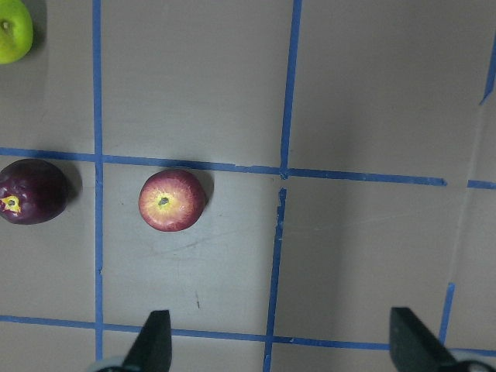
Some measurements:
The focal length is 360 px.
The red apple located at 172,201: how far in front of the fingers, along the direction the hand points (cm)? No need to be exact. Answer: Approx. 25 centimeters.
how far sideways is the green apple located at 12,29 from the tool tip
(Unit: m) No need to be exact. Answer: 0.28 meters to the left to line up with the green apple located at 12,29.
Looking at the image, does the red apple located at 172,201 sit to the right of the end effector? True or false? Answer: False.
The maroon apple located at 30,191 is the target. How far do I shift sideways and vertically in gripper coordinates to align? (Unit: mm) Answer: The in-plane displacement from the gripper axis to the maroon apple located at 30,191 amounts to 260 millimeters to the left and 25 millimeters up.
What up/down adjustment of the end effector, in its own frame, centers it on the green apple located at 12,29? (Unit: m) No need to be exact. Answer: The TCP, moving up or down in the gripper frame to center on the green apple located at 12,29, needs to go 0.20 meters up.
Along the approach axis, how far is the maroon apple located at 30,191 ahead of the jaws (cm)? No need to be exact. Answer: Still 24 centimeters.
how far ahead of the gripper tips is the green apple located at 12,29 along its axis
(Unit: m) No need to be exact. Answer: About 0.26 meters.
